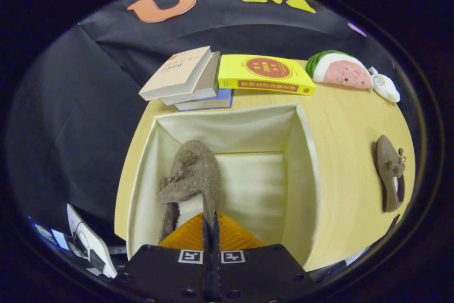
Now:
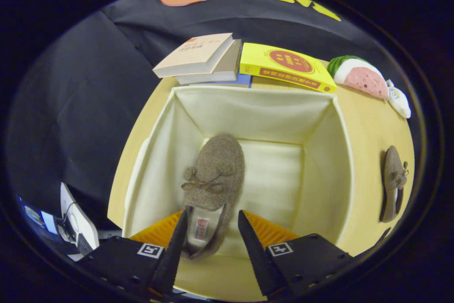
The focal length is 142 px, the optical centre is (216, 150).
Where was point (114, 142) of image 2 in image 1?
[112, 162]
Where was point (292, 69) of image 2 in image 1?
[268, 76]
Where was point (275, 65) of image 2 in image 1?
[252, 75]
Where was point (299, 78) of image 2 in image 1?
[277, 84]
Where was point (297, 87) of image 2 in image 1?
[275, 93]
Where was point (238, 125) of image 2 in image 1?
[217, 142]
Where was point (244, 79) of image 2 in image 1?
[224, 93]
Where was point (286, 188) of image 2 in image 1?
[273, 194]
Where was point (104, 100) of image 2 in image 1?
[98, 122]
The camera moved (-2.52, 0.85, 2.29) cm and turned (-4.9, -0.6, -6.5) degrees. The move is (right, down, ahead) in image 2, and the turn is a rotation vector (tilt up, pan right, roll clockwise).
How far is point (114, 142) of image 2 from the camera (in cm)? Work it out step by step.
Match in image 1: (112, 162)
Lens distortion: too large to triangulate
Estimated depth ≈ 65.2 cm
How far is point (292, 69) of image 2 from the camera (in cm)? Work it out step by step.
Match in image 1: (268, 76)
Lens distortion: too large to triangulate
Estimated depth ≈ 26.1 cm
